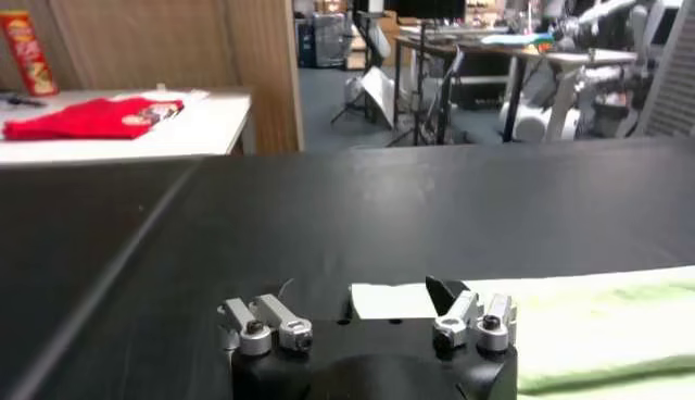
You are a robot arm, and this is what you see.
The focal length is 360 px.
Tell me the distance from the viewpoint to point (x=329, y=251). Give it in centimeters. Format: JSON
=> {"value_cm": 35.3}
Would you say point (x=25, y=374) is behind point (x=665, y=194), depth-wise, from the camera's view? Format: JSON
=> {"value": false}
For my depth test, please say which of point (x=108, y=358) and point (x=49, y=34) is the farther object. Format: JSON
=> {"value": "point (x=49, y=34)"}
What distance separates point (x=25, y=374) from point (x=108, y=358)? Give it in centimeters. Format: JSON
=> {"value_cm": 4.9}
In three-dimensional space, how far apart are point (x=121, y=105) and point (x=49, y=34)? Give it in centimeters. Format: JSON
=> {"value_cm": 59.3}
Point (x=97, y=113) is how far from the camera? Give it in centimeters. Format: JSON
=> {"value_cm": 72.4}
